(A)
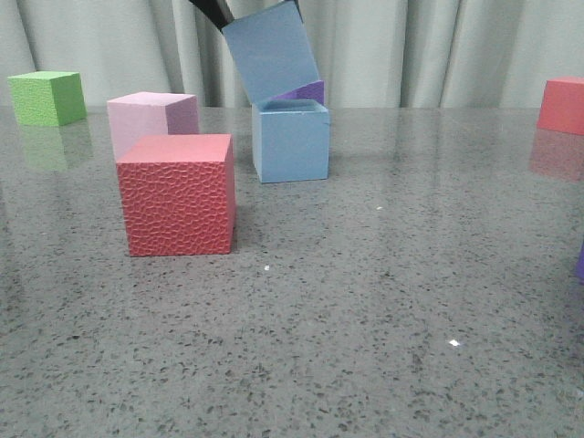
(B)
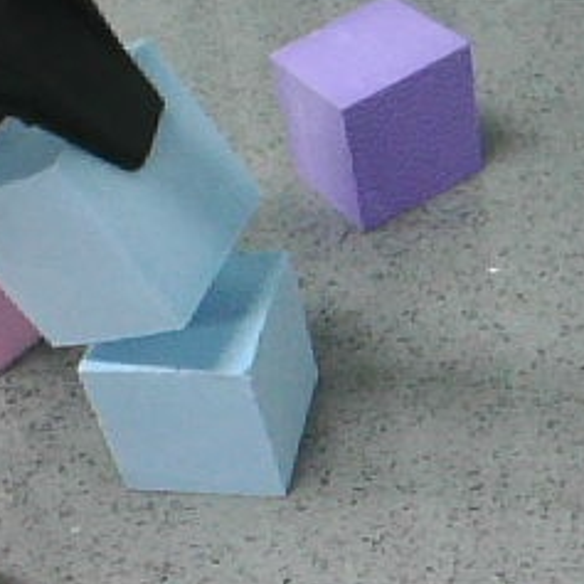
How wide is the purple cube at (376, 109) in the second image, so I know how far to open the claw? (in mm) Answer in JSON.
{"answer_mm": 87}
